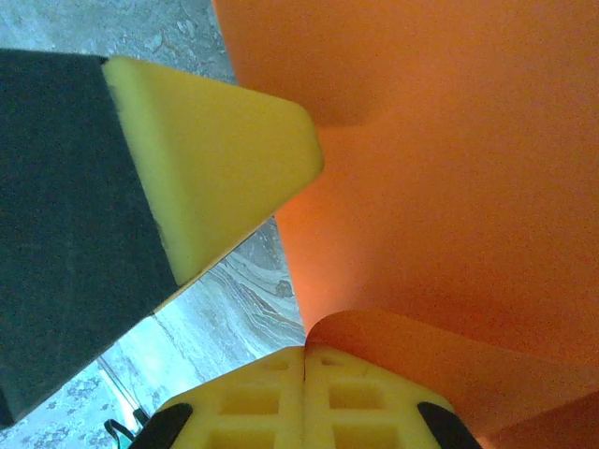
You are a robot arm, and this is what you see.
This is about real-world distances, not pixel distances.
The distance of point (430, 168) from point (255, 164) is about 3.5 centimetres.
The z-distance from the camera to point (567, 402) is 6.2 centimetres.
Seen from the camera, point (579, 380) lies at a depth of 6.2 centimetres.
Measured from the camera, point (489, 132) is 6.3 centimetres away.
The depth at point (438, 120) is 6.8 centimetres.
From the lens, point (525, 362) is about 6.4 centimetres away.
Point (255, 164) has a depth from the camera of 6.4 centimetres.
